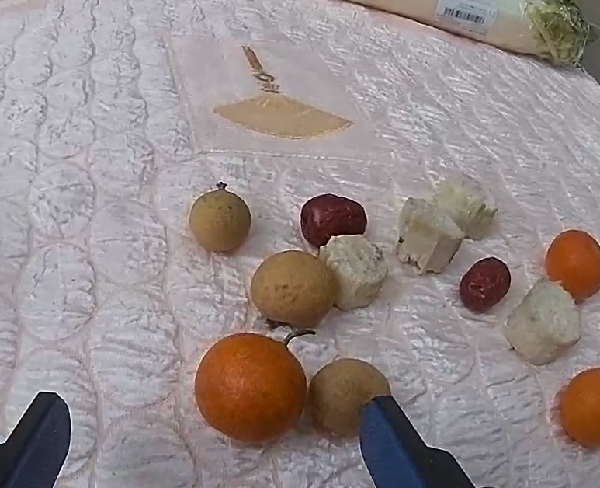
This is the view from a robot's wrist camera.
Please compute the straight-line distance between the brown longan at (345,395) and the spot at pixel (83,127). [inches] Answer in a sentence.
Between the brown longan at (345,395) and the spot at pixel (83,127), the distance is 7.0 in.

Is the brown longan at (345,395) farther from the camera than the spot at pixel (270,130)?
no

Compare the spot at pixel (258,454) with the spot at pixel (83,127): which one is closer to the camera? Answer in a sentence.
Of the spot at pixel (258,454) and the spot at pixel (83,127), the lower depth value goes to the spot at pixel (258,454).

